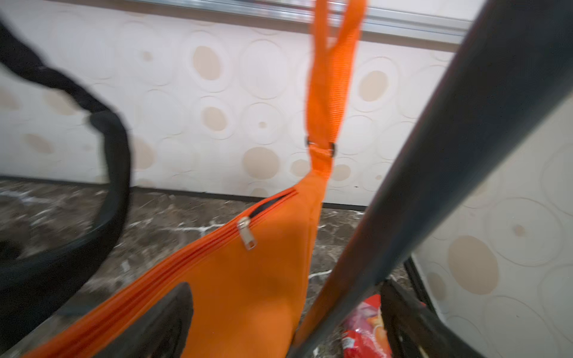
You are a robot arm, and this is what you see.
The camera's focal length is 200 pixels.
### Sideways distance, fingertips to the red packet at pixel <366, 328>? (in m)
0.138 m to the right.

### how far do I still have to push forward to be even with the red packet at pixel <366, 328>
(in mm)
140 mm.

